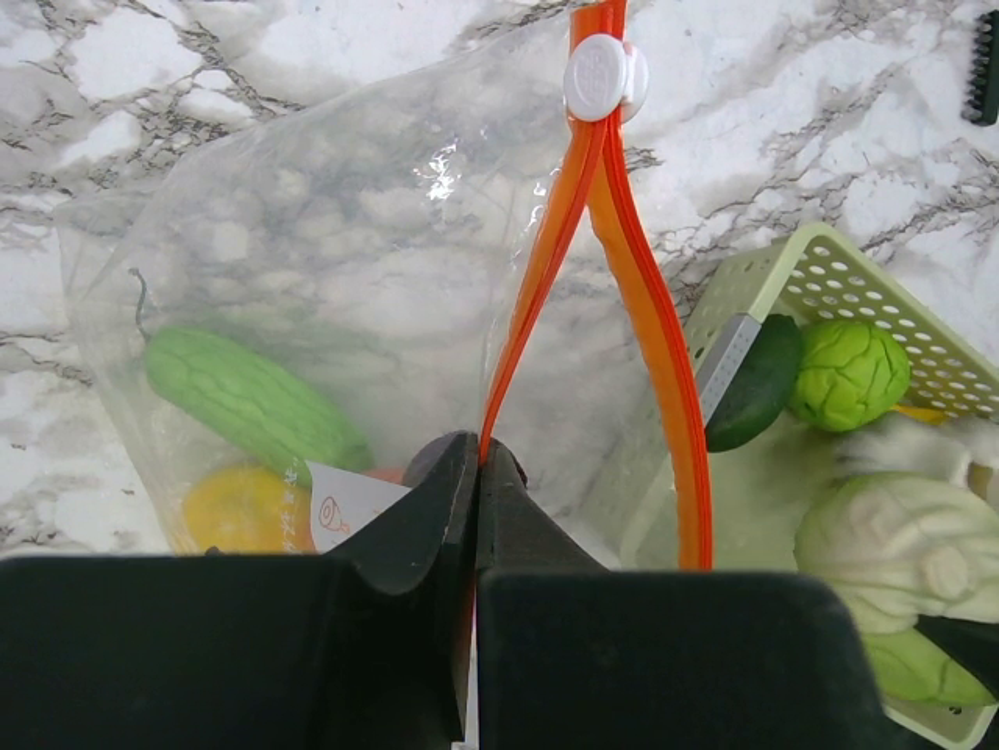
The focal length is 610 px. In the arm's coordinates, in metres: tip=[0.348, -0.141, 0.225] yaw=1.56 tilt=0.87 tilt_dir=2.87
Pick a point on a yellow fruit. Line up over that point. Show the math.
Yellow fruit: pixel (244, 508)
Going straight down, the gripper lands at: (389, 400)
Gap right in the picture ≈ -0.073 m
Gap up in the picture ≈ -0.047 m
Picture right, in the arm's axes = (cos(yaw), sin(yaw)) = (cos(1.56), sin(1.56)) = (0.011, 1.000)
Picture up, in the arm's axes = (-sin(yaw), cos(yaw)) = (-1.000, 0.011)
Move = gap right * picture right + gap up * picture up = -0.073 * (0.011, 1.000) + (-0.047) * (-1.000, 0.011) = (0.046, -0.074) m
Target = tip + move = (0.348, -0.141) + (0.046, -0.074) = (0.394, -0.215) m
Distance to move = sqrt(0.046^2 + (-0.074)^2) = 0.087 m
Lined up before the move (within 0.02 m)? 0.087 >= 0.02, so no
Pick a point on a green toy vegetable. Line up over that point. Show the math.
Green toy vegetable: pixel (854, 367)
Going straight down, the gripper lands at: (389, 400)
Gap right in the picture ≈ 0.261 m
Gap up in the picture ≈ 0.017 m
Picture right, in the arm's axes = (cos(yaw), sin(yaw)) = (cos(1.56), sin(1.56)) = (0.011, 1.000)
Picture up, in the arm's axes = (-sin(yaw), cos(yaw)) = (-1.000, 0.011)
Move = gap right * picture right + gap up * picture up = 0.261 * (0.011, 1.000) + 0.017 * (-1.000, 0.011) = (-0.014, 0.261) m
Target = tip + move = (0.348, -0.141) + (-0.014, 0.261) = (0.334, 0.120) m
Distance to move = sqrt((-0.014)^2 + 0.261^2) = 0.261 m
Lined up before the move (within 0.02 m)? 0.261 >= 0.02, so no
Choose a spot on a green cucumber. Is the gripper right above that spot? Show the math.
Green cucumber: pixel (760, 389)
Going straight down, the gripper lands at: (389, 400)
Gap right in the picture ≈ 0.201 m
Gap up in the picture ≈ 0.005 m
Picture right, in the arm's axes = (cos(yaw), sin(yaw)) = (cos(1.56), sin(1.56)) = (0.011, 1.000)
Picture up, in the arm's axes = (-sin(yaw), cos(yaw)) = (-1.000, 0.011)
Move = gap right * picture right + gap up * picture up = 0.201 * (0.011, 1.000) + 0.005 * (-1.000, 0.011) = (-0.003, 0.201) m
Target = tip + move = (0.348, -0.141) + (-0.003, 0.201) = (0.345, 0.060) m
Distance to move = sqrt((-0.003)^2 + 0.201^2) = 0.201 m
Lined up (within 0.02 m)? 0.201 >= 0.02, so no
